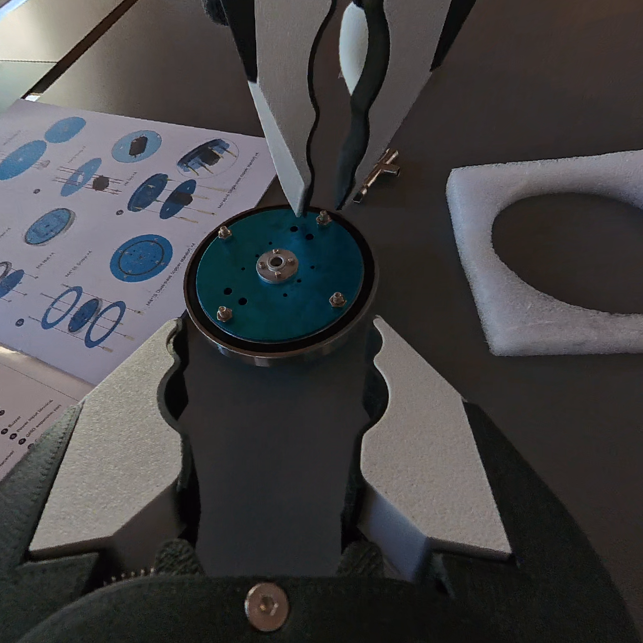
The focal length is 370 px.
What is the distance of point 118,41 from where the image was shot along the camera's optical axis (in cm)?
38.1

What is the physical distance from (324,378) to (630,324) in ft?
0.429

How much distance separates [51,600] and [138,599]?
15mm

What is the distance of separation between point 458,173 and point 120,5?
47.5 cm

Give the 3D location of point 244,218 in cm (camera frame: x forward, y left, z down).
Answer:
(19.9, 4.4, -5.5)

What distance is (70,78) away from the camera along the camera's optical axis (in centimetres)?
34.6

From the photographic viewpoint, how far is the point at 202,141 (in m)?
0.280

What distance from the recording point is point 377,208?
0.234m

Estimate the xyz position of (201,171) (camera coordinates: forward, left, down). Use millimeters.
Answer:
(262, 88, -106)

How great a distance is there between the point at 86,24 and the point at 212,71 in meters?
0.216

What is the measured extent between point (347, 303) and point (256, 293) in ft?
0.139

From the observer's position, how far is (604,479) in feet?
0.491

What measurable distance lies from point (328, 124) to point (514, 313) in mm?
195

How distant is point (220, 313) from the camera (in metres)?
0.159

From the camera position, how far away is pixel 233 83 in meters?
0.322

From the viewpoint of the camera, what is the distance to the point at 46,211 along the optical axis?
24.5 cm

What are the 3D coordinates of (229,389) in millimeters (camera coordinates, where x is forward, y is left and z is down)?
(171, 46, 33)

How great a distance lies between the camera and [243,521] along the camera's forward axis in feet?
0.458

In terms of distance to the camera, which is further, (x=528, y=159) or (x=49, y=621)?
(x=528, y=159)
